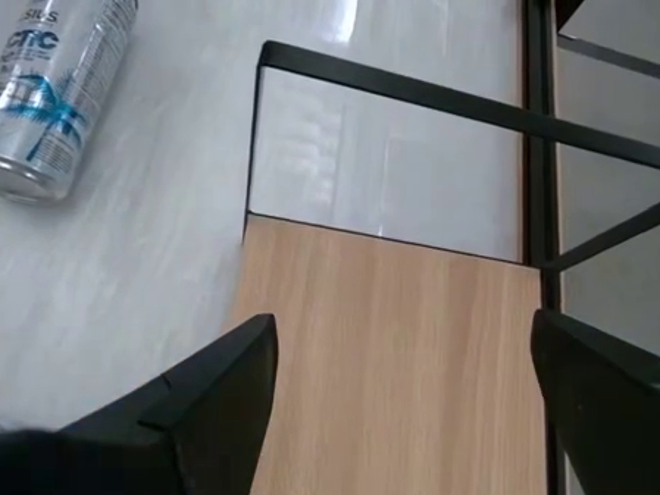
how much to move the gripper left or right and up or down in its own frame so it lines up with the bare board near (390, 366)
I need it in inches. 0.3 in to the right, then 3.9 in down
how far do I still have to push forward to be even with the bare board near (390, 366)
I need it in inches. 5.6 in
